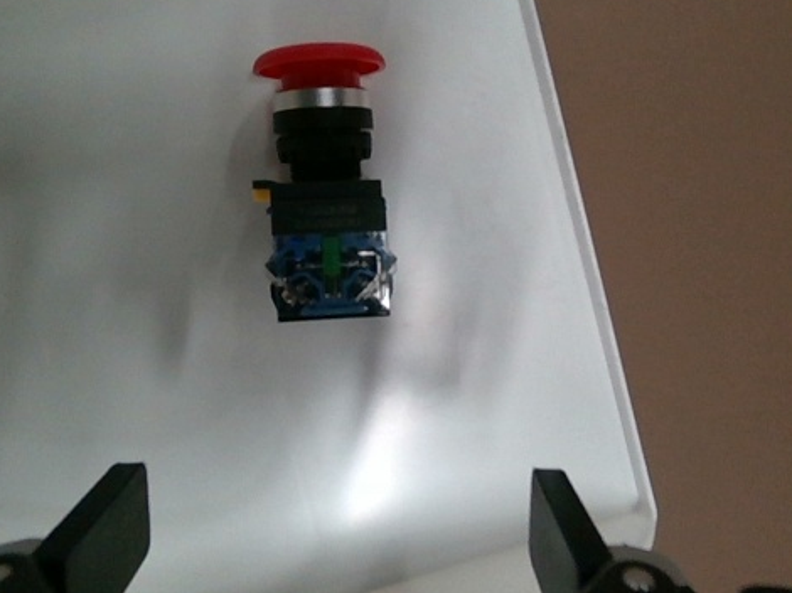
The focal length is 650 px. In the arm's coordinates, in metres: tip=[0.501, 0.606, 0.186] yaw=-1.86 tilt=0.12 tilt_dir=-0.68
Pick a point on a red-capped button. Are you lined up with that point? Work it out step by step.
Red-capped button: at (307, 66)
Where the gripper would land: (347, 427)
Error right in the picture: about -0.009 m
Error up in the picture: about 0.111 m
Picture right, in the arm's axes = (cos(yaw), sin(yaw)) = (cos(-1.86), sin(-1.86)) = (-0.285, -0.958)
Picture up, in the arm's axes = (-sin(yaw), cos(yaw)) = (0.958, -0.285)
Move = error right * picture right + error up * picture up = -0.009 * (-0.285, -0.958) + 0.111 * (0.958, -0.285) = (0.109, -0.023) m
Target = tip + move = (0.501, 0.606) + (0.109, -0.023) = (0.610, 0.583) m
Distance to move = sqrt(0.109^2 + (-0.023)^2) = 0.111 m
Lined up (within 0.02 m)? 0.111 >= 0.02, so no
